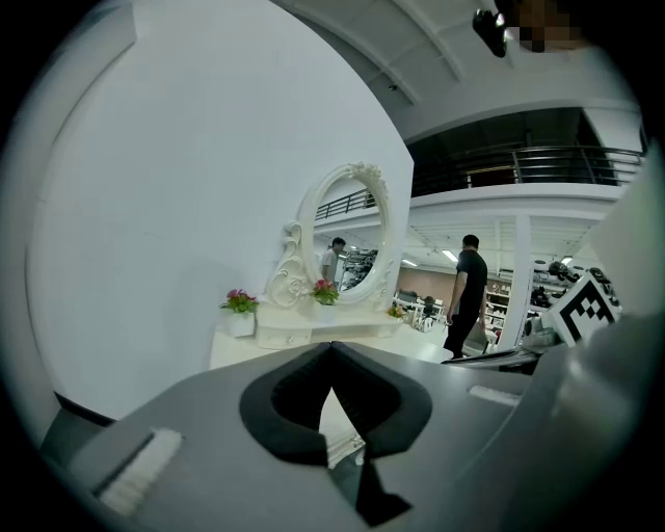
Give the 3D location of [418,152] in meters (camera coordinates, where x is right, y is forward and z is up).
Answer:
(2.383, 3.481, 3.162)

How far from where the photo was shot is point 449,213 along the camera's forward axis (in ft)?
7.90

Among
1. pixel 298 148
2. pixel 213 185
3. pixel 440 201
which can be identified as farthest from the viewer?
pixel 440 201

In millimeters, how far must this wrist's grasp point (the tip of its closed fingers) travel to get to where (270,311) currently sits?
461

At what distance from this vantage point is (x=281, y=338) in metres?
0.43

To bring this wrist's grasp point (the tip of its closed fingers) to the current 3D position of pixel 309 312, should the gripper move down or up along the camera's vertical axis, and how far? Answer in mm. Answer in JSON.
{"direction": "down", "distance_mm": 130}

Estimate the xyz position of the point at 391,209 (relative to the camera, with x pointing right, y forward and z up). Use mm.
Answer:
(326, 814, 314)

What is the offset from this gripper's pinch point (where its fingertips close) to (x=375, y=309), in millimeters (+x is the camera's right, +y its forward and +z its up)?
(230, 721, -187)

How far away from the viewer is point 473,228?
2.52 meters

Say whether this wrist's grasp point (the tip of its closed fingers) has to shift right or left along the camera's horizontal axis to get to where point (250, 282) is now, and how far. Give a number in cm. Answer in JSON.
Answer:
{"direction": "left", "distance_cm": 29.1}

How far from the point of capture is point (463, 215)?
2.28m

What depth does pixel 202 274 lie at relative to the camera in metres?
0.41

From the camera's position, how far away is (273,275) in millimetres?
523

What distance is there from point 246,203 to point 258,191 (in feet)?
0.19

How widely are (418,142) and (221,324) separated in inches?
205.62

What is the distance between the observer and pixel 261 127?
17.25 inches

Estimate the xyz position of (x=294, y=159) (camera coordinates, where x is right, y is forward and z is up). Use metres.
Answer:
(-0.147, 0.535, 0.415)

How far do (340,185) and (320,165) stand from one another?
12.1cm

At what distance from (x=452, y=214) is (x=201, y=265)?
134.33 inches

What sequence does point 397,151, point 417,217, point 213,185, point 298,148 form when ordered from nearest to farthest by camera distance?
1. point 213,185
2. point 298,148
3. point 397,151
4. point 417,217

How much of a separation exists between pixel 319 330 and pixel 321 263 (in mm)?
270

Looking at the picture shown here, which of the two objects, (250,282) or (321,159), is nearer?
(250,282)

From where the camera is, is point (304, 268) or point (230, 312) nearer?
point (230, 312)

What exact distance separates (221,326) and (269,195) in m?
0.48

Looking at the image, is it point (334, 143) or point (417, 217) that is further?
point (417, 217)

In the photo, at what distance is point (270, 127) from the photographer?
45.6 centimetres

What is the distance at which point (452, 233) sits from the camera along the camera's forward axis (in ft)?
10.11
